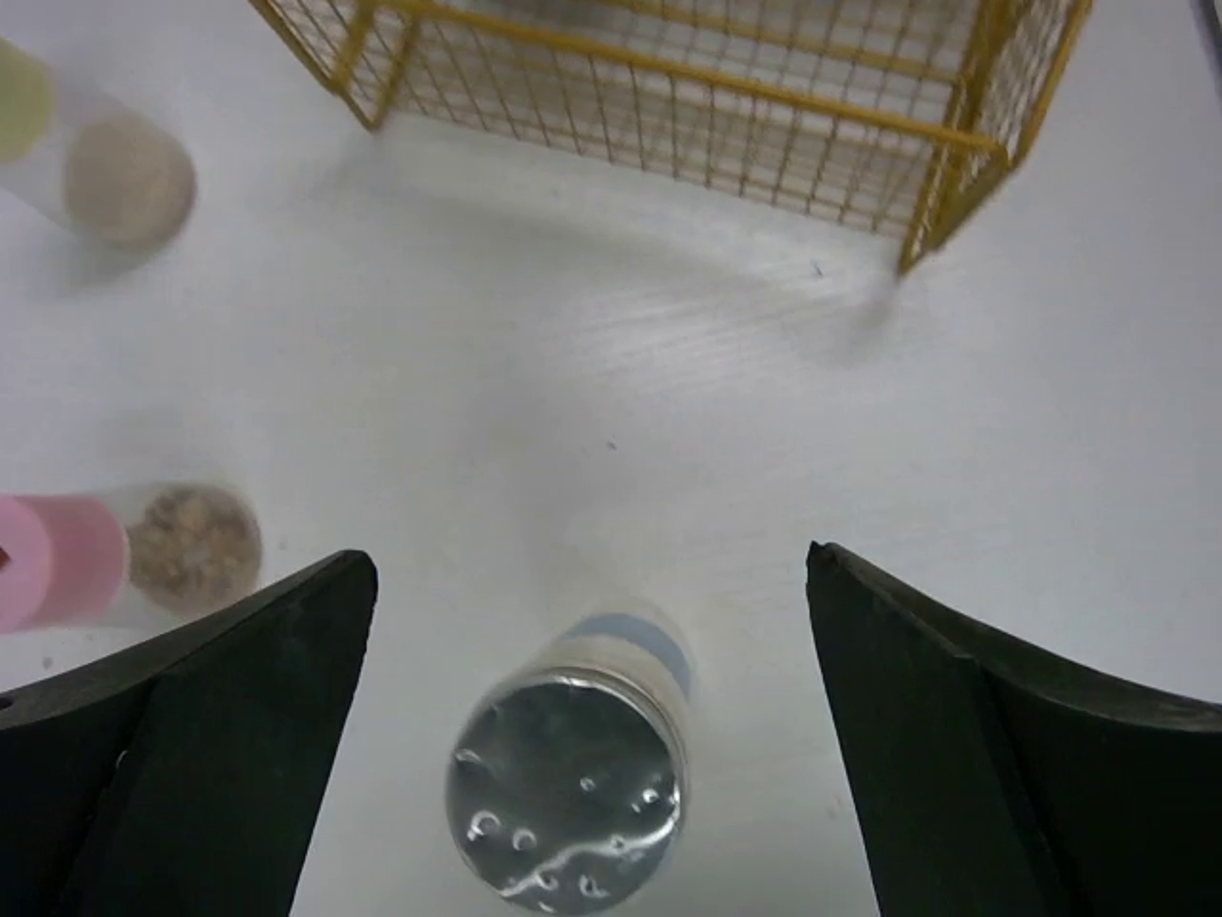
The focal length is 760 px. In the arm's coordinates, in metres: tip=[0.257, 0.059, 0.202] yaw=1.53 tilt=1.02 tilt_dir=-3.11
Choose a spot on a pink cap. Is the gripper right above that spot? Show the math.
Pink cap: pixel (62, 543)
Where the gripper would land: (656, 567)
Error right in the image ≈ -0.185 m
Error up in the image ≈ 0.008 m
Image right, in the arm's axes = (cos(yaw), sin(yaw)) = (cos(1.53), sin(1.53)) = (0.041, 0.999)
Image up, in the arm's axes = (-sin(yaw), cos(yaw)) = (-0.999, 0.041)
Move = error right * image right + error up * image up = -0.185 * (0.041, 0.999) + 0.008 * (-0.999, 0.041) = (-0.016, -0.184) m
Target = tip + move = (0.257, 0.059) + (-0.016, -0.184) = (0.241, -0.125) m
Distance to move = sqrt((-0.016)^2 + (-0.184)^2) = 0.185 m
Lined up (within 0.02 m)? 0.185 >= 0.02, so no
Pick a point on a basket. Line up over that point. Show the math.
Basket: pixel (875, 115)
Where the gripper would land: (656, 567)
Error right in the image ≈ 0.073 m
Error up in the image ≈ 0.124 m
Image right, in the arm's axes = (cos(yaw), sin(yaw)) = (cos(1.53), sin(1.53)) = (0.041, 0.999)
Image up, in the arm's axes = (-sin(yaw), cos(yaw)) = (-0.999, 0.041)
Move = error right * image right + error up * image up = 0.073 * (0.041, 0.999) + 0.124 * (-0.999, 0.041) = (-0.121, 0.078) m
Target = tip + move = (0.257, 0.059) + (-0.121, 0.078) = (0.136, 0.137) m
Distance to move = sqrt((-0.121)^2 + 0.078^2) = 0.144 m
Lined up already (within 0.02 m)? 0.144 >= 0.02, so no
